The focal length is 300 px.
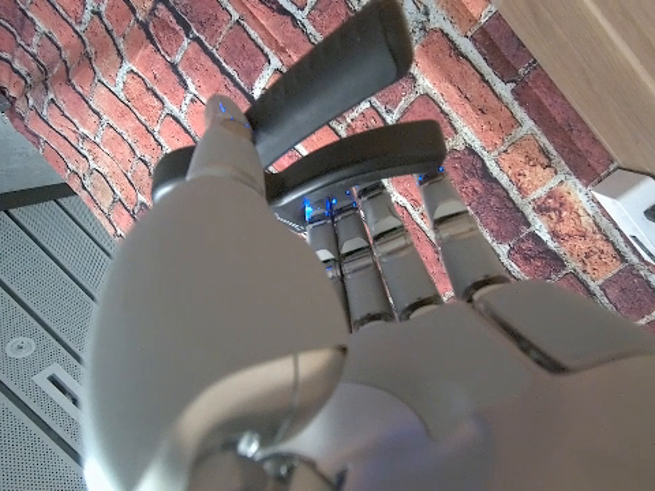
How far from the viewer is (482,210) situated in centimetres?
50.5

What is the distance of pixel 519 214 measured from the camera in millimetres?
499

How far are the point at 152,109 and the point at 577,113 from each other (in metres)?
0.73

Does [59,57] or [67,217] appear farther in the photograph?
[67,217]

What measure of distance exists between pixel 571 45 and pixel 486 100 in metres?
0.12

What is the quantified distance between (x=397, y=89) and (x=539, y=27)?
0.602 feet

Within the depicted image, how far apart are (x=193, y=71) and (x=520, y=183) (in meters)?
0.58

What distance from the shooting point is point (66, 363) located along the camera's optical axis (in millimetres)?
1095

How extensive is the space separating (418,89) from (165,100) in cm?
46.0

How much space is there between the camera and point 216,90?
0.54 meters

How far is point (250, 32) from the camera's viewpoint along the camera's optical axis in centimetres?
50.0

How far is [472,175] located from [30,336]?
1483 millimetres

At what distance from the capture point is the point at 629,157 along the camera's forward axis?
1.351ft

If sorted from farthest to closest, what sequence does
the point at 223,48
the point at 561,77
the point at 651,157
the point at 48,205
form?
1. the point at 48,205
2. the point at 223,48
3. the point at 561,77
4. the point at 651,157

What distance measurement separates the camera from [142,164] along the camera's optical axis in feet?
2.16

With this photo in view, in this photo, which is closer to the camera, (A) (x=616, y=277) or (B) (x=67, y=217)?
(A) (x=616, y=277)

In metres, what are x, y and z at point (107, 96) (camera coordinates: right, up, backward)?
(-0.450, 0.280, -0.629)

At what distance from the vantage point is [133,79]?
1.947 feet

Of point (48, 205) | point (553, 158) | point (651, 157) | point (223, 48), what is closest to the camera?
point (651, 157)

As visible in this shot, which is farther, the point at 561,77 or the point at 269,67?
the point at 269,67

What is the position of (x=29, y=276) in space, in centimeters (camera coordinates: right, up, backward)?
(-116.9, -11.2, -119.0)

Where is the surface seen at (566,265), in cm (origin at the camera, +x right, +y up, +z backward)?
(40.8, -3.2, -51.6)

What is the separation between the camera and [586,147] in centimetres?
45.7
